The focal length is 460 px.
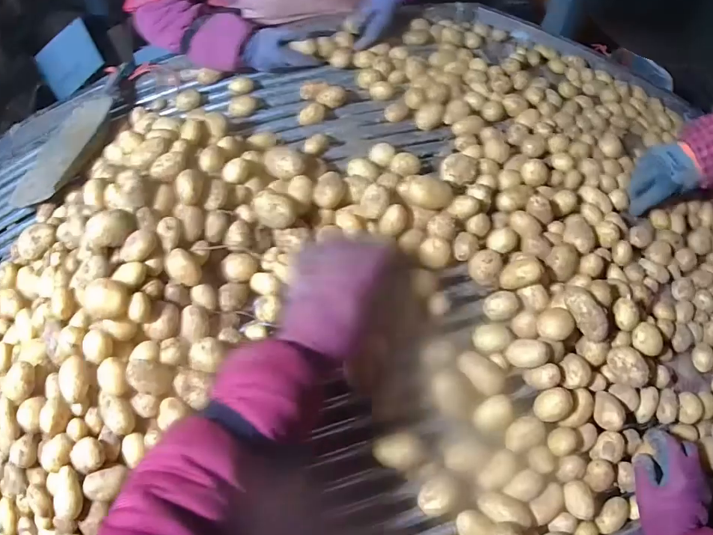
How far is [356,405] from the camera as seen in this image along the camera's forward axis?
51.4cm

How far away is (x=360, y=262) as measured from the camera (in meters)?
0.48

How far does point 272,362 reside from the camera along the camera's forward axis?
0.37 meters

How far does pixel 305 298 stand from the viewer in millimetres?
474

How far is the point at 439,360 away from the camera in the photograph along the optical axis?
1.700 ft

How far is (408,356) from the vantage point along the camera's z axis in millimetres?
521
